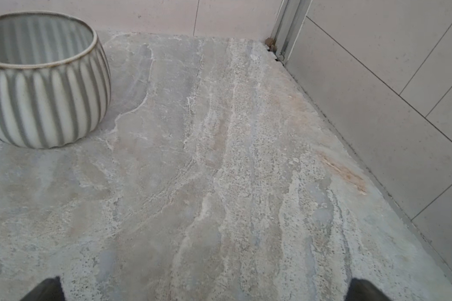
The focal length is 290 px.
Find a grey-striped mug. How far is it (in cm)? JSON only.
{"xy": [36, 82], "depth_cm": 18.8}
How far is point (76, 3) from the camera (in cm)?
39.7
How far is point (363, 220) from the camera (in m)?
0.252
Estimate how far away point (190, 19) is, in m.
0.455
